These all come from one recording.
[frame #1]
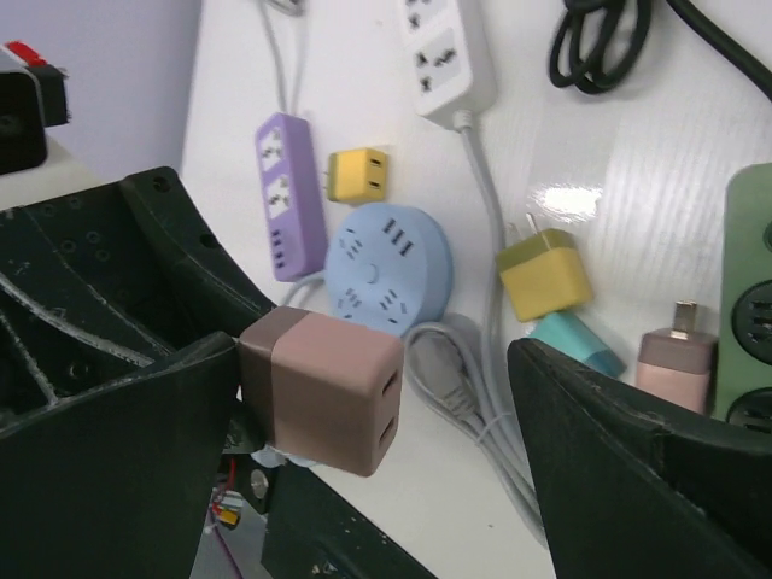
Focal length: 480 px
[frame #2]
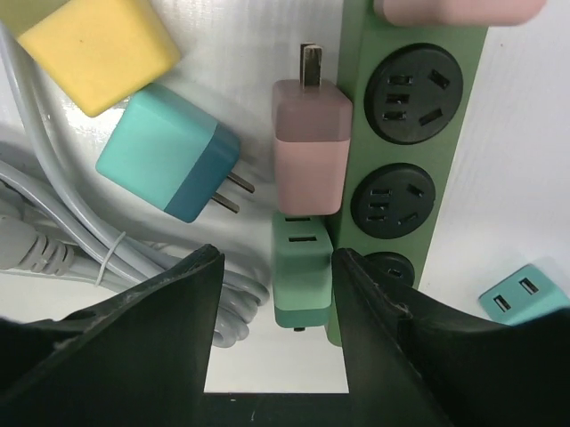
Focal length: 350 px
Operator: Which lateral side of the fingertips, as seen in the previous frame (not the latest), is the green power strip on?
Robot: right
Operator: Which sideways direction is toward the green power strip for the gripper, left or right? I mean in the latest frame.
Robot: right
